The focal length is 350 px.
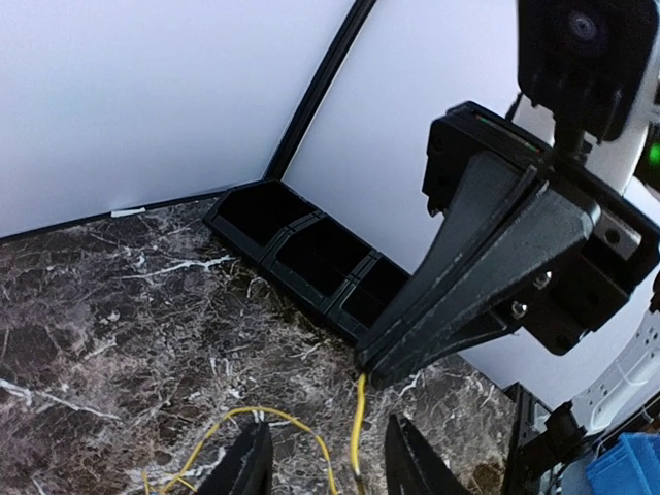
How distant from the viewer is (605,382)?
33.3cm

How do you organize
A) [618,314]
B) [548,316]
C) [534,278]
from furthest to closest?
[618,314] > [548,316] > [534,278]

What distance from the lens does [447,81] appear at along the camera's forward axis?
592mm

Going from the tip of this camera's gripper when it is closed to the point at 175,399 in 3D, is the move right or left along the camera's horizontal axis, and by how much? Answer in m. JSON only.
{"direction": "left", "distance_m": 0.151}

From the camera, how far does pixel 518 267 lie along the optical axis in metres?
0.090

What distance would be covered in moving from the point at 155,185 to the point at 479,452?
683 mm

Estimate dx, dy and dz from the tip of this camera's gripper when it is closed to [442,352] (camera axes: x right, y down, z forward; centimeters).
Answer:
(3.8, -1.9, 1.8)

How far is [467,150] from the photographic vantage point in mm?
118

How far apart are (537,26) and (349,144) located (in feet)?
2.254

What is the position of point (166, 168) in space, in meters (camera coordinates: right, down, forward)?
(-0.266, -0.138, 0.560)

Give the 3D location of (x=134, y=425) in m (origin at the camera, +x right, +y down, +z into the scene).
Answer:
(-0.177, 0.167, 0.274)

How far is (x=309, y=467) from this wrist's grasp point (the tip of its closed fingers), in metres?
0.295

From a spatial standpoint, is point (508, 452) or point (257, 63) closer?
point (508, 452)

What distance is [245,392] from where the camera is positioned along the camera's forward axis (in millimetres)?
369

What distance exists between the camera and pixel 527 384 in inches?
24.97

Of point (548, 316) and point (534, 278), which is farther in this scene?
point (548, 316)

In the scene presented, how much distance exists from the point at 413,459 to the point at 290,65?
69.1 centimetres

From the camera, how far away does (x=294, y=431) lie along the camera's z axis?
1.168ft

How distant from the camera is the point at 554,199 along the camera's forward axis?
9.2 cm

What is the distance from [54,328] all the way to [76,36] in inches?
12.96

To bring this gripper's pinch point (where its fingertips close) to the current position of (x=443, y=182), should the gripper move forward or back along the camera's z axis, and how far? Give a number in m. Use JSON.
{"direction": "forward", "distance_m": 0.047}

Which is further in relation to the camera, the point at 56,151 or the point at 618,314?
the point at 618,314

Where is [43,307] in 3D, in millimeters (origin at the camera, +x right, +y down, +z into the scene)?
(-309, 66, 307)

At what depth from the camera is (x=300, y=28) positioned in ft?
1.870

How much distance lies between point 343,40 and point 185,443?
0.746m

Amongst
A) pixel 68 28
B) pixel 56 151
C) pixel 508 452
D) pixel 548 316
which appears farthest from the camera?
pixel 508 452

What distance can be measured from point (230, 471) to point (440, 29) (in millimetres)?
734
